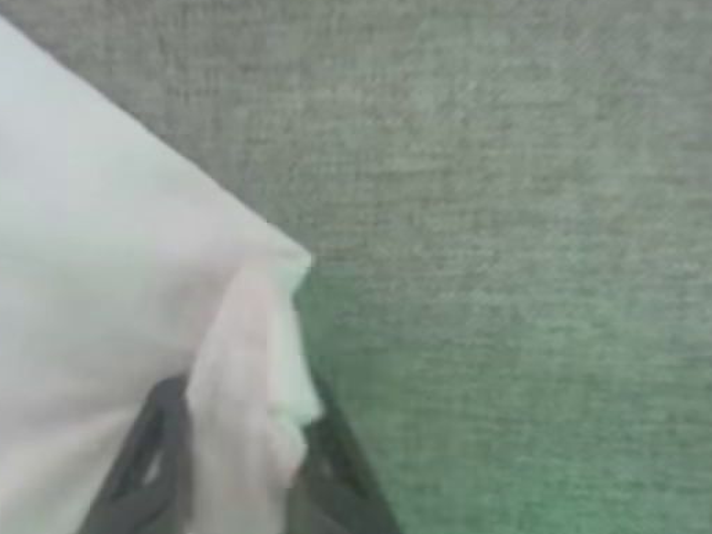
Quick one: depth of pixel <701, 68>?
[A] 4.2 centimetres
[B] 44.8 centimetres
[C] 20.4 centimetres
[D] 9.3 centimetres
=> D
How far away from the viewer does pixel <638, 306> sit?
[A] 39.0 centimetres
[B] 9.5 centimetres
[C] 19.2 centimetres
=> B
I'd like the distance from the camera to pixel <54, 227>.
[A] 62.5 centimetres
[B] 32.0 centimetres
[C] 8.4 centimetres
[D] 16.4 centimetres
=> C
Camera distance of pixel <701, 518>?
[A] 16.9 centimetres
[B] 5.7 centimetres
[C] 9.8 centimetres
[D] 3.3 centimetres
=> C
how far away is pixel <68, 412> from the camera in this shot
[A] 5.3 centimetres
[B] 14.9 centimetres
[C] 8.9 centimetres
=> C
Estimate the distance from the camera to pixel <657, 179>.
[A] 17.2 centimetres
[B] 9.4 centimetres
=> B
camera to pixel <386, 370> distance pls
[A] 2.4 centimetres
[B] 1.2 centimetres
[C] 4.7 centimetres
[D] 9.4 centimetres
=> D
What is the true 3D distance from pixel <386, 370> to pixel <68, 412>?
[A] 4.3 centimetres
[B] 2.4 centimetres
=> A
